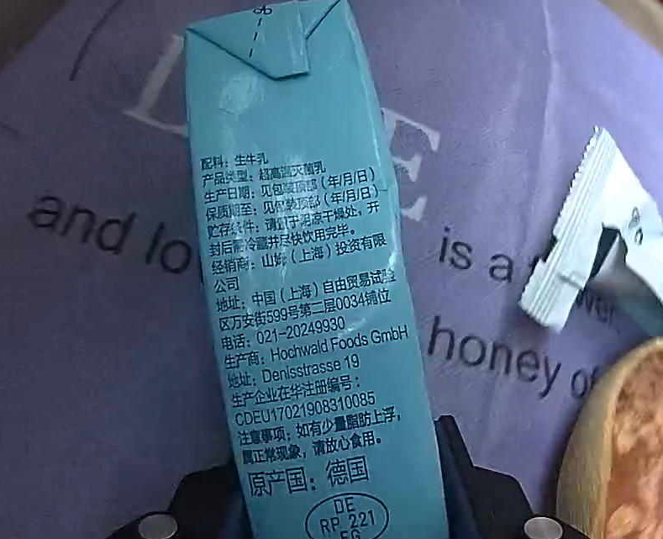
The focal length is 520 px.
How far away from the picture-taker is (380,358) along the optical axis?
0.094 meters

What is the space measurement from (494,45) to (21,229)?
207mm

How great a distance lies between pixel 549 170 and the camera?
0.202 m

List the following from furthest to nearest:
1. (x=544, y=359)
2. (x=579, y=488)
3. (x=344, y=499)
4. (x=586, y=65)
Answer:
(x=586, y=65) → (x=544, y=359) → (x=579, y=488) → (x=344, y=499)

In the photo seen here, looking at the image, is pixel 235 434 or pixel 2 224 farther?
pixel 2 224

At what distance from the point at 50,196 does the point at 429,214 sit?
0.125m

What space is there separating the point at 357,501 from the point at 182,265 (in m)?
0.086

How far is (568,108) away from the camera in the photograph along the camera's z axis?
0.221 metres

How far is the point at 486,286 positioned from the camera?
17.5 cm

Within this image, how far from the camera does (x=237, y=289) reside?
9.5 centimetres

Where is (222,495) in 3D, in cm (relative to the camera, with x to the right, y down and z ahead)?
(-2.1, 4.2, 8.8)

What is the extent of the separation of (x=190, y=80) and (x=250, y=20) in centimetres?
1.9

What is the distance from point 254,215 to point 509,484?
0.071 m

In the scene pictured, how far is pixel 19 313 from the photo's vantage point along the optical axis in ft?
0.413

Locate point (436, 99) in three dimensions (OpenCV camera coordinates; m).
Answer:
(0.041, -0.067, 0.194)

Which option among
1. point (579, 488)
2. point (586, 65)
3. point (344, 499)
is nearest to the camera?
point (344, 499)

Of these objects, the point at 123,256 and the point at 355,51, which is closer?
the point at 355,51

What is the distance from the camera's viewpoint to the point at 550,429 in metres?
0.167

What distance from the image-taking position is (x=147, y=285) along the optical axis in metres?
0.141

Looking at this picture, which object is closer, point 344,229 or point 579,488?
point 344,229

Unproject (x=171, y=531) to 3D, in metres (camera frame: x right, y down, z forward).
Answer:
(-0.027, 0.043, 0.075)

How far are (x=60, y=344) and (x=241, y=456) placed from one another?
0.070 metres

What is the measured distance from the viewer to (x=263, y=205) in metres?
0.097
